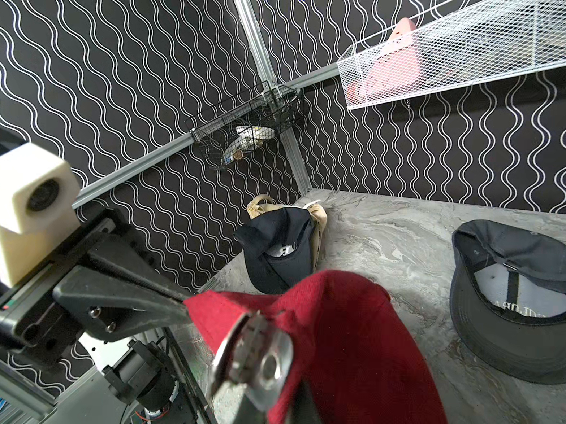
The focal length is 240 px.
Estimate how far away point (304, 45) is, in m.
0.742
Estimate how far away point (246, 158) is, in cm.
90.6
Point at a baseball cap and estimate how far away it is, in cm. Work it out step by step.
Location: (533, 302)
Endpoints: (501, 371), (546, 236)
Span in pixels = √((546 - 501)² + (371 - 236)²) = 142 px
Real span ≈ 23.2 cm
Distance = focal length · real span / span in pixels = 240 · 23.2 / 142 = 39.2 cm
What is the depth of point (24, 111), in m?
0.529
